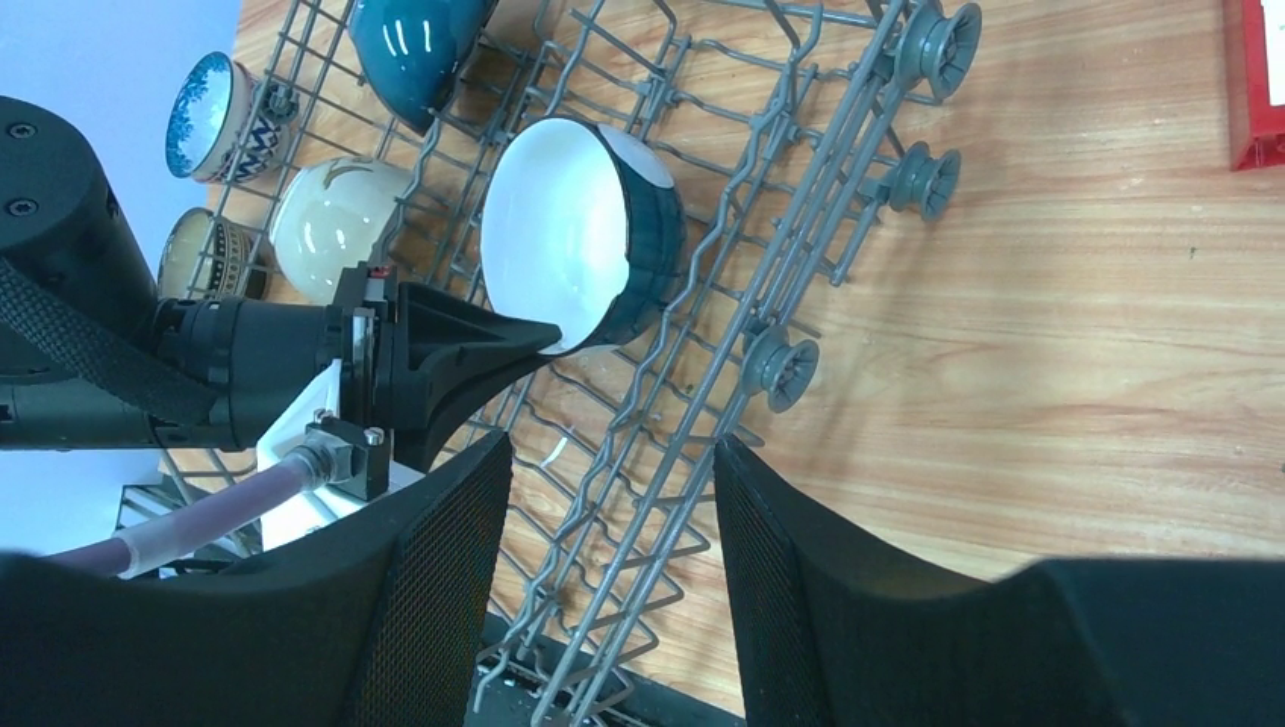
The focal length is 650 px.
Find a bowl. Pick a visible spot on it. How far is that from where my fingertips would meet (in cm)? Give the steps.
Where the fingertips would meet: pixel (610, 445), depth ≈ 14.9 cm
Bowl: pixel (587, 258), depth ≈ 34.5 cm
Forward = object depth − fingertip depth = 34.5 − 14.9 = 19.6 cm
Right of the fingertips ≈ -2.0 cm
Down from the fingertips ≈ -7.3 cm
Distance = √(forward² + right² + down²) = √(19.6² + (-2.0)² + (-7.3)²) = 21.0 cm
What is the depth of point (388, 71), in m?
0.39
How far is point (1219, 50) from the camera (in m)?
0.24
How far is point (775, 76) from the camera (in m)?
0.34
